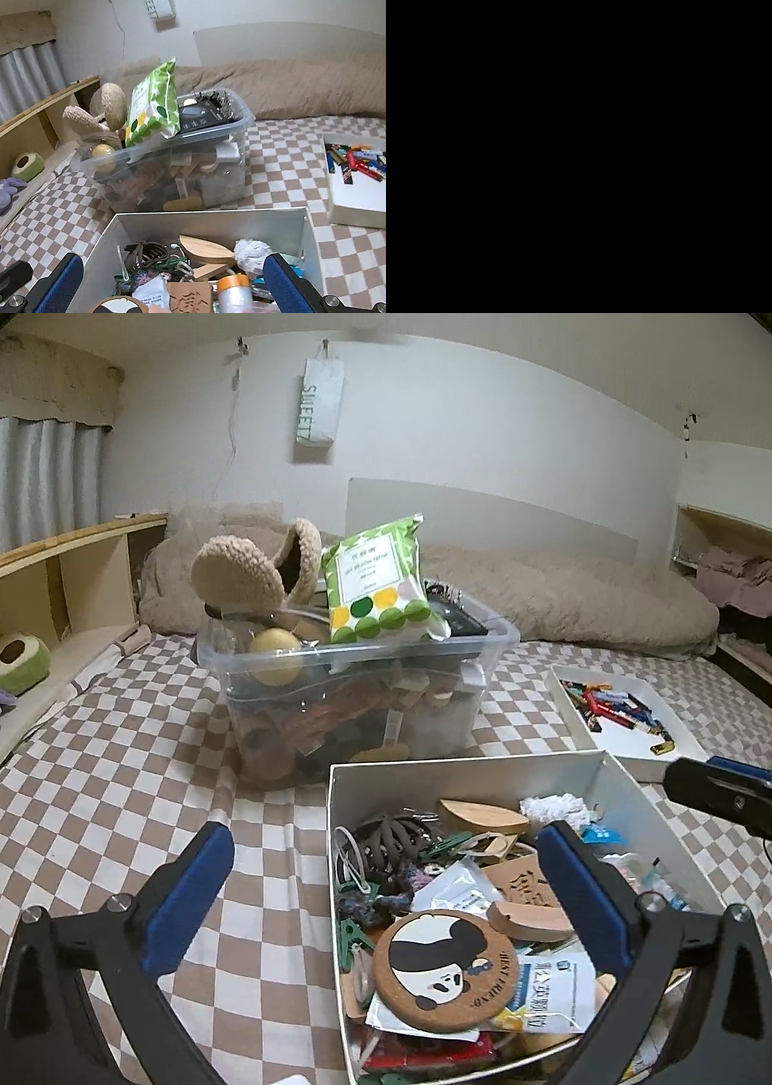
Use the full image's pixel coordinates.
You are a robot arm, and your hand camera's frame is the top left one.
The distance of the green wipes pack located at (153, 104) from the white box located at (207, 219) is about two hundred four millimetres.
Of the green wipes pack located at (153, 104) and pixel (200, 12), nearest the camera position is the green wipes pack located at (153, 104).
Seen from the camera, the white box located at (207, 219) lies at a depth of three hundred five millimetres.
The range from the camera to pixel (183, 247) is three hundred eleven millimetres.
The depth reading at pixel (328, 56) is eight hundred seventy-four millimetres.
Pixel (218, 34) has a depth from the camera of nine hundred seventy-five millimetres.
